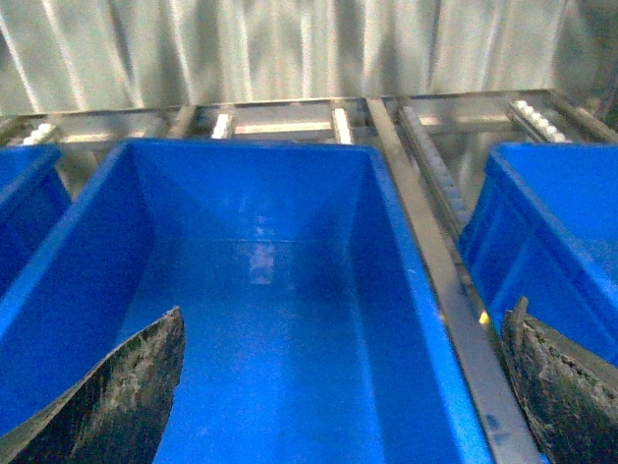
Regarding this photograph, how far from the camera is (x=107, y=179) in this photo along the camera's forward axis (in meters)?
0.486

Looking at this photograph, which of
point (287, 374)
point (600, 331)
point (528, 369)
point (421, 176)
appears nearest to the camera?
point (528, 369)

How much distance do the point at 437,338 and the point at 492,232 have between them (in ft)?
0.823

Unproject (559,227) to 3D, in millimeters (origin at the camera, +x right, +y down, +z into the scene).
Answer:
(247, -4, 383)

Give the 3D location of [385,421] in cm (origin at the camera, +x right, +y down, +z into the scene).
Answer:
(7.9, 19.5, 39.9)

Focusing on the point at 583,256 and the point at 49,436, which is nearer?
the point at 49,436

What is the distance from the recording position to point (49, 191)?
22.06 inches

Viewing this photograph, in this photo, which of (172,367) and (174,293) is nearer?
(172,367)

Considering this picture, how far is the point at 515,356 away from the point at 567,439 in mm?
21

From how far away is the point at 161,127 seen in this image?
37.60 inches

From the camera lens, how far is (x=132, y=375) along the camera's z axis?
78mm

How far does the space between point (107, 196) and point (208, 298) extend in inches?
7.44

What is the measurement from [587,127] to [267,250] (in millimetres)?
827

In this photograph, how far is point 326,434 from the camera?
40.4cm

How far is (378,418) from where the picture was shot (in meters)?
0.419

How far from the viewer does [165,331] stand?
0.091 meters

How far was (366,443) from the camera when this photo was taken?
0.399 meters

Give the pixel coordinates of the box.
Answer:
(557, 216)
